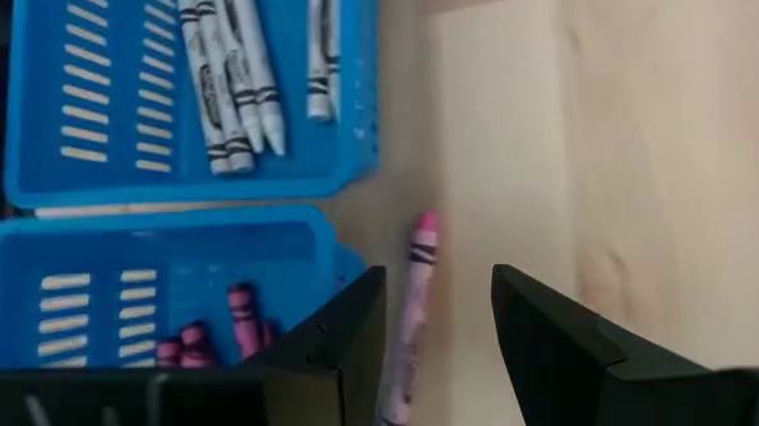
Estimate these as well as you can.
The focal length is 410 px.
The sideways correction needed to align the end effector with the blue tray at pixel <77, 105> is 12.0 centimetres to the left.
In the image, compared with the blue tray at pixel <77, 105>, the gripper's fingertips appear lower.
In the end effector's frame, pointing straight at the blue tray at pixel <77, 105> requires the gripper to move up.
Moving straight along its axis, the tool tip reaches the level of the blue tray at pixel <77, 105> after 4.4 centimetres.
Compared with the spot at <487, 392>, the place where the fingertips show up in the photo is higher.
